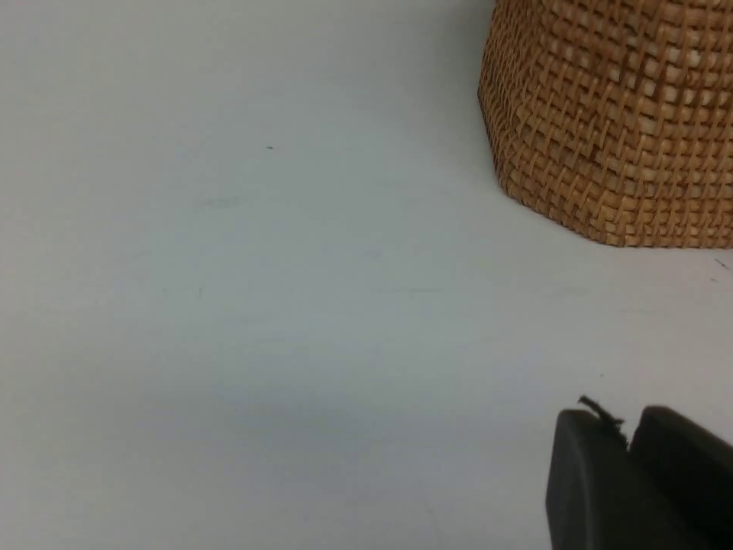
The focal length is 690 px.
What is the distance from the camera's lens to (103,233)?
30.4 centimetres

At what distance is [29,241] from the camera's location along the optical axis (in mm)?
297

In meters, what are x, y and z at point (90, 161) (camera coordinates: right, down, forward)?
(-0.137, -0.056, 0.341)

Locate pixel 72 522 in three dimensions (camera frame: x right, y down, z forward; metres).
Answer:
(-0.090, 0.076, 0.210)

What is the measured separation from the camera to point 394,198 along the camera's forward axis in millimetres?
339

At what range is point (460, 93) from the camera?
41.8 centimetres

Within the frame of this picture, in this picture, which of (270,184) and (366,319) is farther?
(270,184)

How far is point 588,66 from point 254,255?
15.9cm

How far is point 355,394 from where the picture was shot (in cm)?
25.3

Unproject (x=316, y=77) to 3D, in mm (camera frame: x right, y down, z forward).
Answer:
(-30, -119, 418)

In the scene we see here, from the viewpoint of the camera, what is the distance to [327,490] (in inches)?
8.84

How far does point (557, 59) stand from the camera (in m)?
0.29

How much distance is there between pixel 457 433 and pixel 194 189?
0.571 feet

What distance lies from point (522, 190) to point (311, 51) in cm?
18.3

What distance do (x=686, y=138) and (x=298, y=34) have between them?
0.873ft

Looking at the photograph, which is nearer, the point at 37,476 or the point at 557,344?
the point at 37,476

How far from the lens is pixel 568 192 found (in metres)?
0.32

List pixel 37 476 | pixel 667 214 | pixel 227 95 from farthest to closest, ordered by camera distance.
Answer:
pixel 227 95
pixel 667 214
pixel 37 476

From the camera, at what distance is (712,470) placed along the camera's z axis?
95 mm

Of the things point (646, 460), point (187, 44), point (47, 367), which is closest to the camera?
point (646, 460)

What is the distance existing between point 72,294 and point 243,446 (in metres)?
0.10

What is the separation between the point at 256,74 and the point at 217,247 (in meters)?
0.16

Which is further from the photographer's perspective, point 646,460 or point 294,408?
point 294,408
